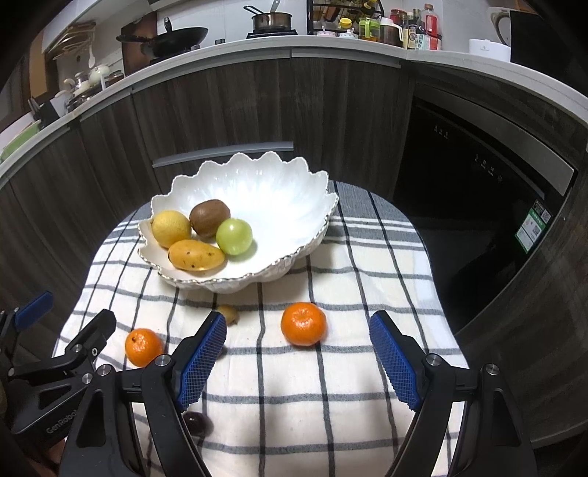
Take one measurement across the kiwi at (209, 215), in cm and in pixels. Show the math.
True size ≈ 5.8 cm
Edges: (194, 231), (223, 202)
Size in pixels = √((223 - 194)² + (231 - 202)²) = 41 px
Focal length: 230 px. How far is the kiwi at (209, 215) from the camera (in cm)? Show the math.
Distance = focal length · true size / size in pixels = 230 · 5.8 / 41 = 32.5 cm
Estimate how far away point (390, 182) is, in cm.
85.0
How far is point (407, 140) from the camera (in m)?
0.658
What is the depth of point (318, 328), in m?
0.207
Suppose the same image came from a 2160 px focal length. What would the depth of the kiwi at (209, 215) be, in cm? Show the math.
Distance = focal length · true size / size in pixels = 2160 · 5.8 / 41 = 305.6 cm
